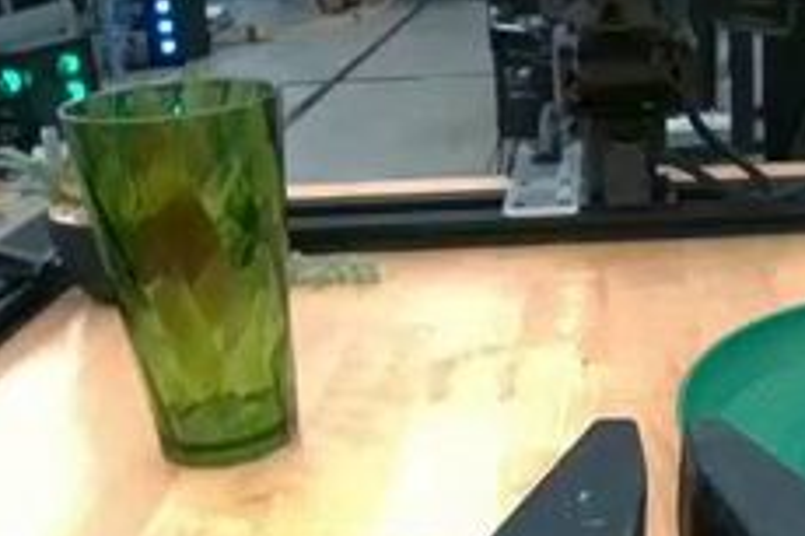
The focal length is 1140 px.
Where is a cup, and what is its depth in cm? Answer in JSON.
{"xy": [176, 141], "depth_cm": 44.6}
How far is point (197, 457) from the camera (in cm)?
50.0
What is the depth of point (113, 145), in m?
0.445
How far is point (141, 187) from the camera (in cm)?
45.0
